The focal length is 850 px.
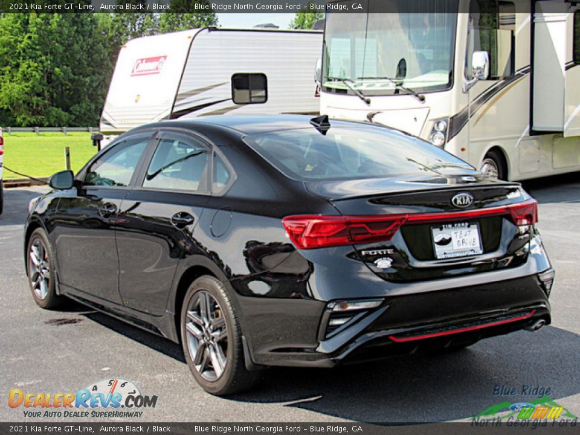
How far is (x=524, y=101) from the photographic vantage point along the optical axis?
14.6 metres

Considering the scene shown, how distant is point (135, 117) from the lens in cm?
1780

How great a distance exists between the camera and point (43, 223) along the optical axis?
690cm

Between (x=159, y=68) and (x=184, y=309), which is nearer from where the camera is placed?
(x=184, y=309)

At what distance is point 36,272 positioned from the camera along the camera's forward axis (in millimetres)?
7145

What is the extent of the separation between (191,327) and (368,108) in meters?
9.48

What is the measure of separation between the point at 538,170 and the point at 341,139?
1044 cm

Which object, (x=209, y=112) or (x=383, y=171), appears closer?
(x=383, y=171)

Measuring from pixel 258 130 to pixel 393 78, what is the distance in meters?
8.65

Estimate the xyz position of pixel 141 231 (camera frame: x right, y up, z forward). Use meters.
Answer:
(-0.95, -0.09, 5.46)

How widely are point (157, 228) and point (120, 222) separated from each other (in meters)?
0.53

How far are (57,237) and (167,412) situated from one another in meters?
2.54

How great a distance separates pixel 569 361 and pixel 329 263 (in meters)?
2.03

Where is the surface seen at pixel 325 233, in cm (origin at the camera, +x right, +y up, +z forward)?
(18, -8, 425)

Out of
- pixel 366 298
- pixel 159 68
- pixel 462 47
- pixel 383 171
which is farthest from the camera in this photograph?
pixel 159 68

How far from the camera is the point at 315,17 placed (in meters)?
79.1

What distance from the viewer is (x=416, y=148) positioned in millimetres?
5641

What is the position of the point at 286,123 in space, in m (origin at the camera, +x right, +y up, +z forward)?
(-0.02, 0.62, 5.66)

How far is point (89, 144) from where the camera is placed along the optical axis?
44625 millimetres

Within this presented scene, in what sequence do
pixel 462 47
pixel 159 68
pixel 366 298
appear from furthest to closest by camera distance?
1. pixel 159 68
2. pixel 462 47
3. pixel 366 298

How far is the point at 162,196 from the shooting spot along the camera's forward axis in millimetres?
5406

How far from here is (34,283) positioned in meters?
7.20

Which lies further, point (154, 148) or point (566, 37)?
point (566, 37)
